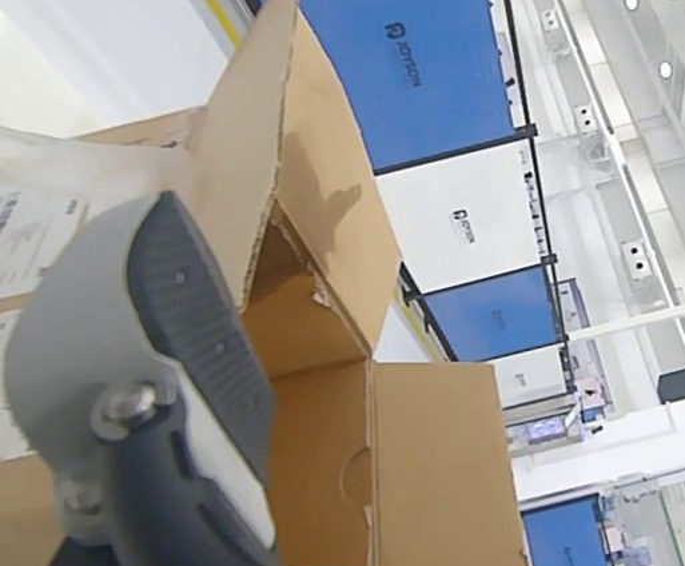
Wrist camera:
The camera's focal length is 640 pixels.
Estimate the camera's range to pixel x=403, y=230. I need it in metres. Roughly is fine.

Somewhere near 3.93 metres.

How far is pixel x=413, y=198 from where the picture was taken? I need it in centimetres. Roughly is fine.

369 centimetres, roughly.

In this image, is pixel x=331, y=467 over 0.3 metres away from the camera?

Yes

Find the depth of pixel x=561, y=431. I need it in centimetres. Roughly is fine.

It's about 629 centimetres away.

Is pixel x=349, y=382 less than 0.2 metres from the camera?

No

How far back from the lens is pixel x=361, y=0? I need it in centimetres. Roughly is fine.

That's 264 centimetres.

